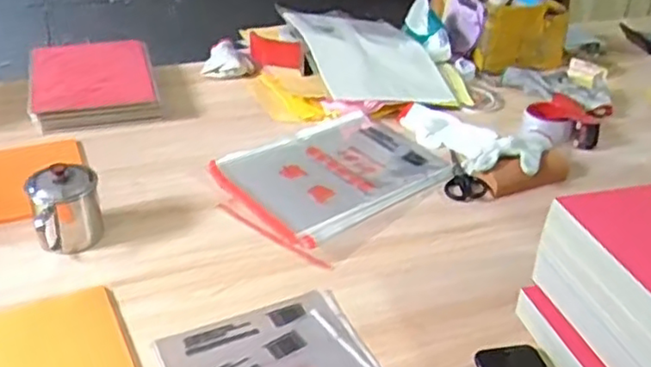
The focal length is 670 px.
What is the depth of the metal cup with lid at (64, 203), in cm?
89.1
